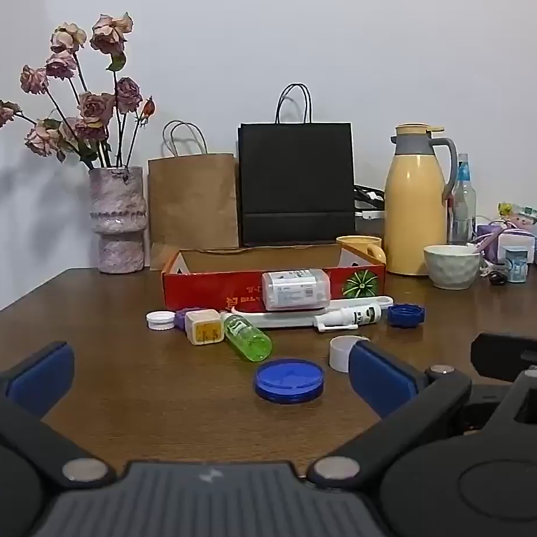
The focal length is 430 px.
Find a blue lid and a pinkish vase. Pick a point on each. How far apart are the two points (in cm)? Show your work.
Blue lid: at (287, 380), depth ≈ 38.2 cm
Pinkish vase: at (116, 190), depth ≈ 91.7 cm
Difference in the image plane ≈ 36.4 cm
Depth difference = 91.7 - 38.2 = 53.5 cm
Distance = √(difference in the image plane² + depth difference²) = √(36.4² + 53.5²) = 64.7 cm
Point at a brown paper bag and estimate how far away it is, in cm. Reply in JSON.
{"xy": [190, 190], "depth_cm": 97.6}
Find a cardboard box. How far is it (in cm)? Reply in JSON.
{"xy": [216, 279], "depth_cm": 59.4}
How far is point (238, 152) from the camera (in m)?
0.94
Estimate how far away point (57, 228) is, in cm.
105.6
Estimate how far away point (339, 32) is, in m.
0.97
